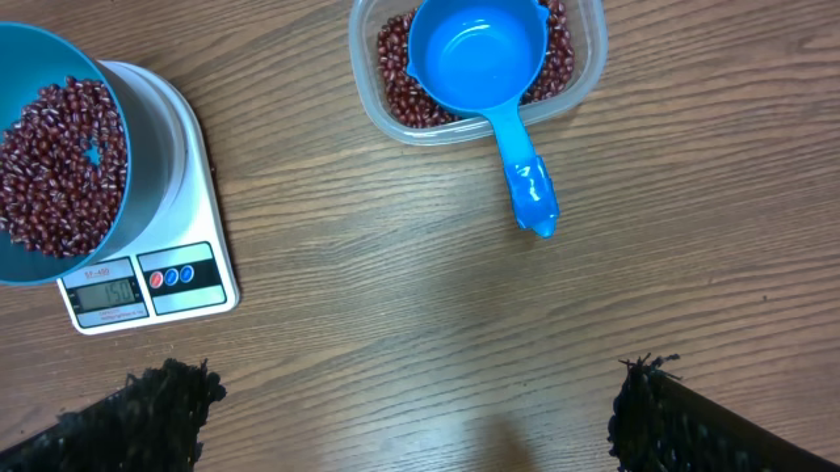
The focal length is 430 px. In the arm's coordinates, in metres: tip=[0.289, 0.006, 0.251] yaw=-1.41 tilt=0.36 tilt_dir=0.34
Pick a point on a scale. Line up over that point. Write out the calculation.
Scale: at (164, 282)
Going straight down, the gripper lands at: (438, 254)
Offset right in the image ≈ -0.231 m
Offset up in the image ≈ -0.026 m
Image right, in the arm's axes = (cos(yaw), sin(yaw)) = (cos(-1.41), sin(-1.41)) = (0.160, -0.987)
Image up, in the arm's axes = (-sin(yaw), cos(yaw)) = (0.987, 0.160)
Move = offset right × image right + offset up × image up = -0.231 × (0.160, -0.987) + (-0.026) × (0.987, 0.160) = (-0.063, 0.224) m
Target = tip + move = (0.289, 0.006) + (-0.063, 0.224) = (0.226, 0.230) m
Distance to move = √((-0.063)² + 0.224²) = 0.233 m
Lined up already (within 0.02 m)? 0.233 ≥ 0.02, so no
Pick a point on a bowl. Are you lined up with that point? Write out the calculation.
Bowl: at (587, 76)
Going straight down, the gripper lands at: (438, 254)
Offset right in the image ≈ 0.094 m
Offset up in the image ≈ 0.122 m
Image right, in the arm's axes = (cos(yaw), sin(yaw)) = (cos(-1.41), sin(-1.41)) = (0.160, -0.987)
Image up, in the arm's axes = (-sin(yaw), cos(yaw)) = (0.987, 0.160)
Move = offset right × image right + offset up × image up = 0.094 × (0.160, -0.987) + 0.122 × (0.987, 0.160) = (0.135, -0.073) m
Target = tip + move = (0.289, 0.006) + (0.135, -0.073) = (0.424, -0.067) m
Distance to move = √(0.135² + (-0.073)²) = 0.153 m
Lined up (within 0.02 m)? 0.153 ≥ 0.02, so no
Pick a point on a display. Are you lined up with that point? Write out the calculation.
Display: at (112, 294)
Going straight down, the gripper lands at: (438, 254)
Offset right in the image ≈ -0.280 m
Offset up in the image ≈ -0.038 m
Image right, in the arm's axes = (cos(yaw), sin(yaw)) = (cos(-1.41), sin(-1.41)) = (0.160, -0.987)
Image up, in the arm's axes = (-sin(yaw), cos(yaw)) = (0.987, 0.160)
Move = offset right × image right + offset up × image up = -0.280 × (0.160, -0.987) + (-0.038) × (0.987, 0.160) = (-0.082, 0.270) m
Target = tip + move = (0.289, 0.006) + (-0.082, 0.270) = (0.207, 0.276) m
Distance to move = √((-0.082)² + 0.270²) = 0.282 m
Lined up (within 0.02 m)? 0.282 ≥ 0.02, so no
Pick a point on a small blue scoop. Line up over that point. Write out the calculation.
Small blue scoop: at (477, 38)
Going straight down, the gripper lands at: (438, 254)
Offset right in the image ≈ 0.026 m
Offset up in the image ≈ 0.162 m
Image right, in the arm's axes = (cos(yaw), sin(yaw)) = (cos(-1.41), sin(-1.41)) = (0.160, -0.987)
Image up, in the arm's axes = (-sin(yaw), cos(yaw)) = (0.987, 0.160)
Move = offset right × image right + offset up × image up = 0.026 × (0.160, -0.987) + 0.162 × (0.987, 0.160) = (0.164, 0.000) m
Target = tip + move = (0.289, 0.006) + (0.164, 0.000) = (0.453, 0.006) m
Distance to move = √(0.164² + 0.000²) = 0.164 m
Lined up already (within 0.02 m)? 0.164 ≥ 0.02, so no
